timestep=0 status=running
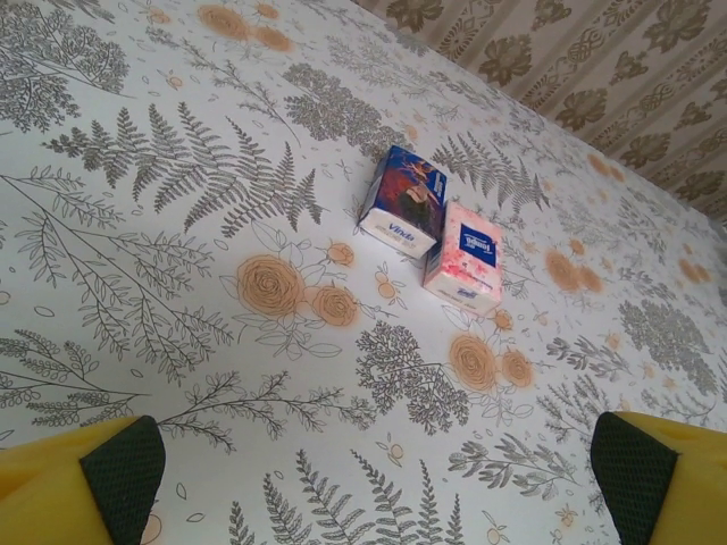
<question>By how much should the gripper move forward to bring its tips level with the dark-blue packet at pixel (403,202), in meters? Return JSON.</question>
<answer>{"result_m": 0.228}</answer>
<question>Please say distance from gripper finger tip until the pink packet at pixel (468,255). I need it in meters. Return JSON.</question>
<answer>{"result_m": 0.233}</answer>
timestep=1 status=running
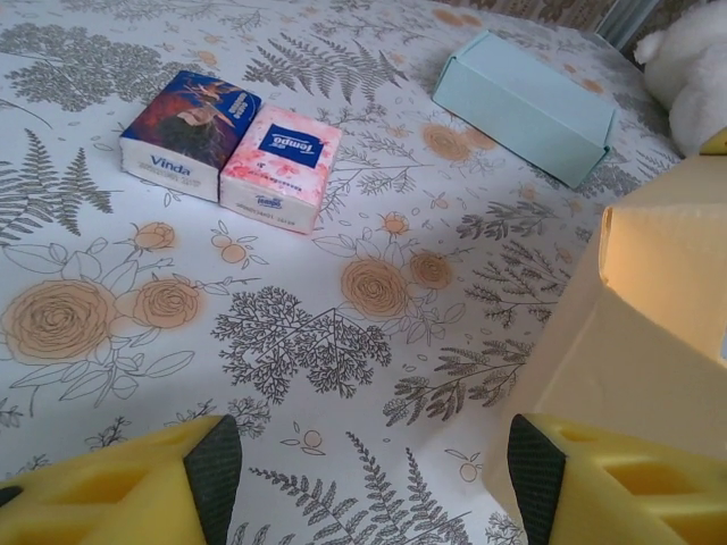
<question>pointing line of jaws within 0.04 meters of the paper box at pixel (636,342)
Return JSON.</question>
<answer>{"result": false}</answer>
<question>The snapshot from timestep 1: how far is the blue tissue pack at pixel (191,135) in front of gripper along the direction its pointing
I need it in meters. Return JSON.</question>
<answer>{"result_m": 0.168}</answer>
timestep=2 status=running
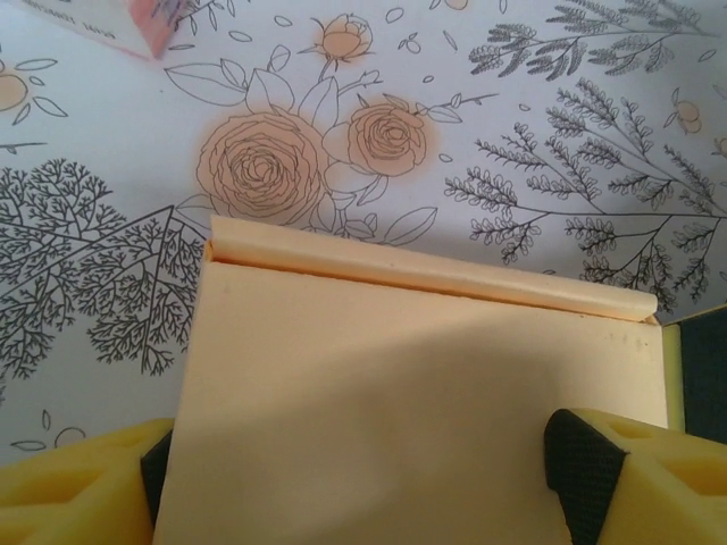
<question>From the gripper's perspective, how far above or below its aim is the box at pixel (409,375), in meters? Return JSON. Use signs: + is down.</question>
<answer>{"down_m": -0.018}</answer>
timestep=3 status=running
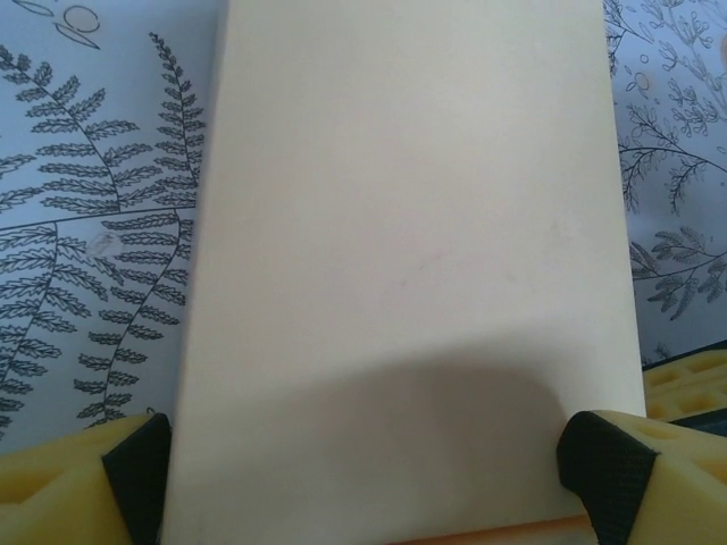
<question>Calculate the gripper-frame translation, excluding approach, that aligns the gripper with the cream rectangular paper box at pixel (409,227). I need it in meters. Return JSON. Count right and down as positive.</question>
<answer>{"right_m": 0.008, "down_m": -0.037}</answer>
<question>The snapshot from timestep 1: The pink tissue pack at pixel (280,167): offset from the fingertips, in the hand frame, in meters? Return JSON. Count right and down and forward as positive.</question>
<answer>{"right_m": -0.049, "down_m": -0.019, "forward_m": 0.169}</answer>
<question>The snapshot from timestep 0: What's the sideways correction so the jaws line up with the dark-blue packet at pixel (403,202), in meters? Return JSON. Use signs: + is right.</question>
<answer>{"right_m": 0.022}</answer>
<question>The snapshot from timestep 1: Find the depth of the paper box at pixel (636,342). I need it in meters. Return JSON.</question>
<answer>{"result_m": 0.106}</answer>
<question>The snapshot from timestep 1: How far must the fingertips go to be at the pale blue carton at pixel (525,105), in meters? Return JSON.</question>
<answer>{"result_m": 0.343}</answer>
